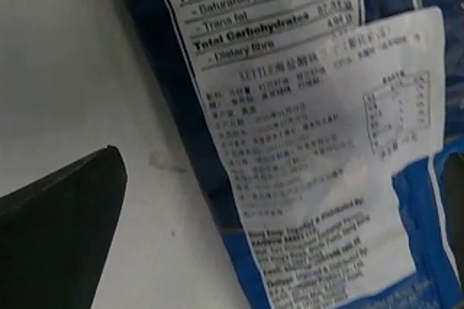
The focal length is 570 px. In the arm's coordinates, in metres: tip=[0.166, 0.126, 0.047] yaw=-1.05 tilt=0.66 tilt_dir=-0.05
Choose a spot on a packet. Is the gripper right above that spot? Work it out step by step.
Packet: pixel (283, 166)
Where the gripper would land: (274, 154)
Gap right in the picture ~ 0.002 m
Gap up in the picture ~ -0.004 m
Picture right, in the arm's axes = (cos(yaw), sin(yaw)) = (cos(-1.05), sin(-1.05)) = (0.498, -0.867)
Picture up, in the arm's axes = (-sin(yaw), cos(yaw)) = (0.867, 0.498)
Move = gap right * picture right + gap up * picture up = 0.002 * (0.498, -0.867) + (-0.004) * (0.867, 0.498) = (-0.002, -0.004) m
Target = tip + move = (0.166, 0.126) + (-0.002, -0.004) = (0.164, 0.122) m
Distance to move = sqrt((-0.002)**2 + (-0.004)**2) = 0.004 m
Lined up (within 0.02 m)? 0.004 < 0.02, so yes
